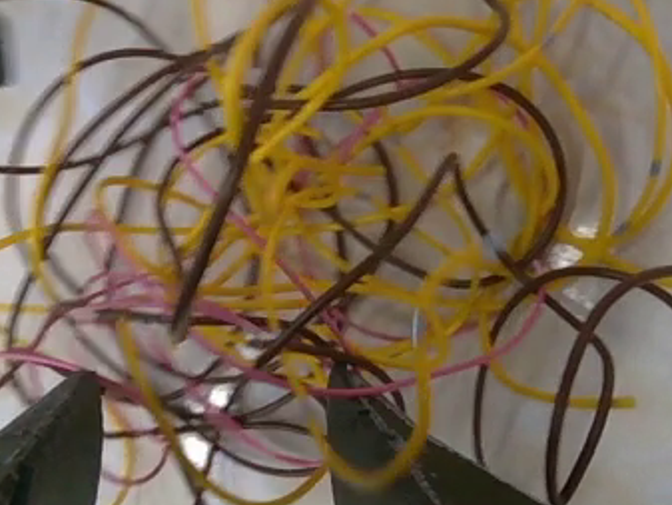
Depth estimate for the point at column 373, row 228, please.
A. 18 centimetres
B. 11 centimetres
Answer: A. 18 centimetres
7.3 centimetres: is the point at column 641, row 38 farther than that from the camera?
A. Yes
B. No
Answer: A. Yes
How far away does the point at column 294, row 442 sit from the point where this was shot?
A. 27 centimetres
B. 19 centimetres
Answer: B. 19 centimetres
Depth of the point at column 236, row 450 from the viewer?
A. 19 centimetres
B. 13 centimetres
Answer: A. 19 centimetres
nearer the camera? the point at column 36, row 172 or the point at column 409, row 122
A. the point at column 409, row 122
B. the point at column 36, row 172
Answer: A. the point at column 409, row 122
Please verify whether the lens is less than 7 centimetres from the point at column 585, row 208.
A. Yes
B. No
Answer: B. No
